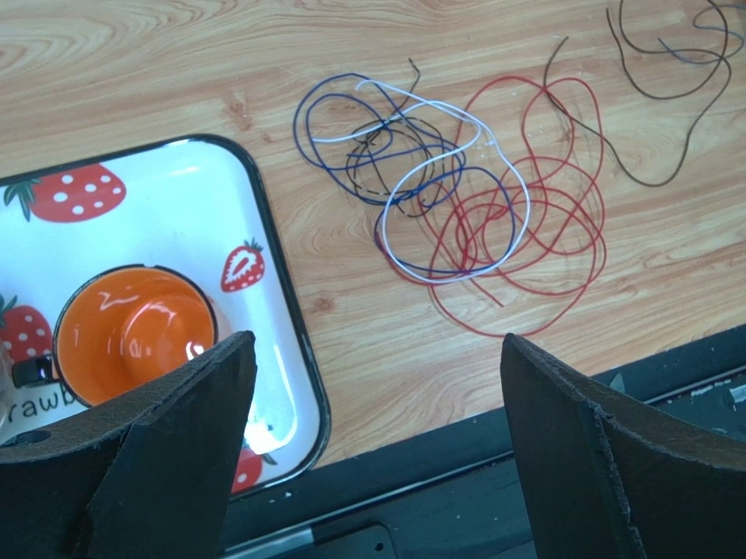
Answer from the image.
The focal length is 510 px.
Question: Is the orange cup at x=134, y=332 inside a full-height crop that spans from the image's left edge to the gripper? Return JSON.
Answer: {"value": "yes"}

Question: Splitting the photo down the middle, which half would be wrong to throw away if the orange cup at x=134, y=332 is needed, left or right? Return JSON.
Answer: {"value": "left"}

